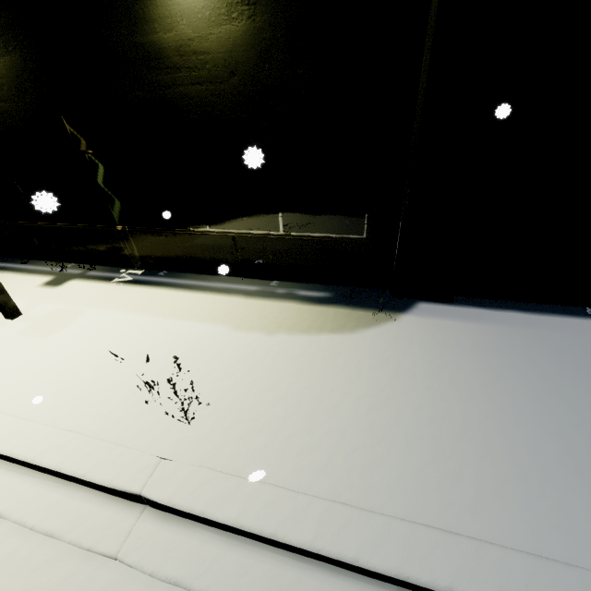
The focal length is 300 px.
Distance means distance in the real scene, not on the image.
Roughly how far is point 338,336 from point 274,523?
2426mm

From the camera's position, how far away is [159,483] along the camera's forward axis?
2713 mm

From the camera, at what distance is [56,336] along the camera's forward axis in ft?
15.4

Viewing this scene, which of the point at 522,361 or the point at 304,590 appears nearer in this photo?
the point at 304,590

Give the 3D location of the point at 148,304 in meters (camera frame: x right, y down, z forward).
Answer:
(-2.68, 0.16, 5.38)

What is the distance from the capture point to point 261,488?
8.63 feet

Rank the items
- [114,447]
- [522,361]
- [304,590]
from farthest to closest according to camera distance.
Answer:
1. [522,361]
2. [114,447]
3. [304,590]

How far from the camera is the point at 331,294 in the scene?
5328 millimetres

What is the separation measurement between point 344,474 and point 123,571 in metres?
1.99

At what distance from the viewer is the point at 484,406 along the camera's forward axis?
323 centimetres

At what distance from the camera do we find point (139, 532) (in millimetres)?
2588

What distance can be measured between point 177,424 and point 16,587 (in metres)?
1.59

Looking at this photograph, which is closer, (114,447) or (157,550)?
(157,550)

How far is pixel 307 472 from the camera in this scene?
2.76 meters

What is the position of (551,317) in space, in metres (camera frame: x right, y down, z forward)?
(3.87, 0.33, 4.46)

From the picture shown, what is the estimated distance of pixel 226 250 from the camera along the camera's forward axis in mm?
5789

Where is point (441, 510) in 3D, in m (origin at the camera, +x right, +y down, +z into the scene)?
(1.21, 1.77, 2.44)

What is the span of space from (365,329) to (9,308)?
6.04 meters

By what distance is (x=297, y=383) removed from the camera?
363 centimetres

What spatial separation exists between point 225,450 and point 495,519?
2399 millimetres

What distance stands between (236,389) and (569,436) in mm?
3487

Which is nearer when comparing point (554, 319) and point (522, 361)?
point (522, 361)

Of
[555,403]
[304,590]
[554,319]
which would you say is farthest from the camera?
[554,319]
